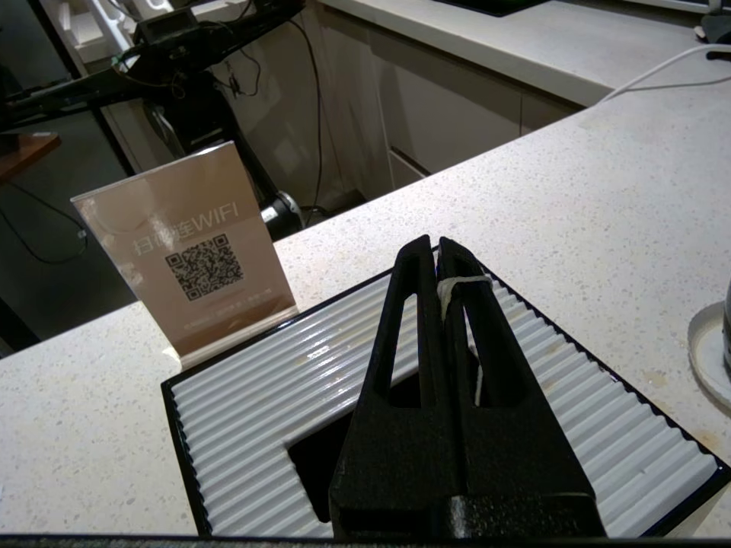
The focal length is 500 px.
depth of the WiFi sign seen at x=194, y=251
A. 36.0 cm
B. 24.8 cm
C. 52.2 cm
A
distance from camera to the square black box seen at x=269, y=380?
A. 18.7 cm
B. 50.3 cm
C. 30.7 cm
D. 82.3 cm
A
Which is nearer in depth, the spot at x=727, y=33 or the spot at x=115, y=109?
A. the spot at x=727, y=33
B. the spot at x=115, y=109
A
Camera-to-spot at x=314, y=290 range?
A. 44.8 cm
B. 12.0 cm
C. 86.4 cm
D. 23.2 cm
A
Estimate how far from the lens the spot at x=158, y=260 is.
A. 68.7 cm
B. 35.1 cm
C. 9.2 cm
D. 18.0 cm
B
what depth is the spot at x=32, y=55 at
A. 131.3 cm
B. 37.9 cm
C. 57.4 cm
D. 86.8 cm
A
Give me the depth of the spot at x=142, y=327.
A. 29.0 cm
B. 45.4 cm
B
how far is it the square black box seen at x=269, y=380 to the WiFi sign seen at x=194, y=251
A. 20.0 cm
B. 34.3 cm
A
